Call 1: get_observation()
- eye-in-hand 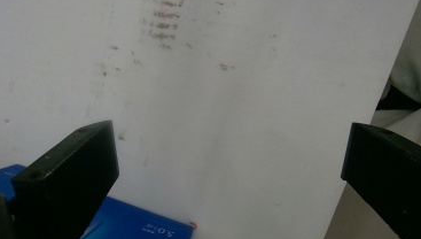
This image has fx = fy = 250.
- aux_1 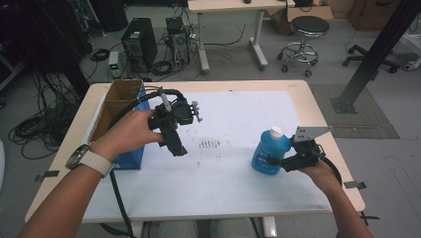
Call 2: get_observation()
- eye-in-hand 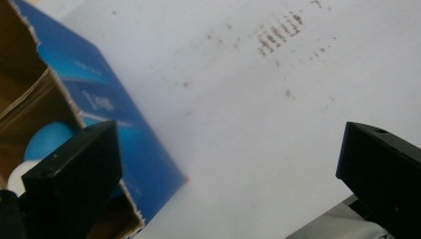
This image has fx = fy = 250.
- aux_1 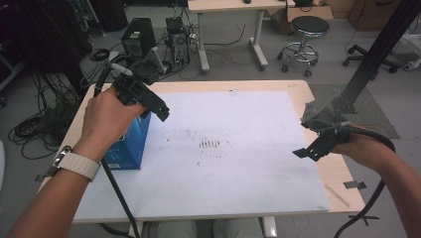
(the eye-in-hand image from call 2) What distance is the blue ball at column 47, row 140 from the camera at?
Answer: 0.207 metres
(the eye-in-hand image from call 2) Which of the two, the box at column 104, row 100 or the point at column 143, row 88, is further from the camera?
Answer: The point at column 143, row 88
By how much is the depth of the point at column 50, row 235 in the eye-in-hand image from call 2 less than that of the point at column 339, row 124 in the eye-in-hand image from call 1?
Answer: 0.199 metres
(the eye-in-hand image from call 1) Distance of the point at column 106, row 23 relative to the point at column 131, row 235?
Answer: 0.232 metres
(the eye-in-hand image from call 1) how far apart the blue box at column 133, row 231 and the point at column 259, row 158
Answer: 0.157 metres
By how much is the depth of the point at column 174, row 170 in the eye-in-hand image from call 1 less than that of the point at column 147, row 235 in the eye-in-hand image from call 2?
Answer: 0.071 metres
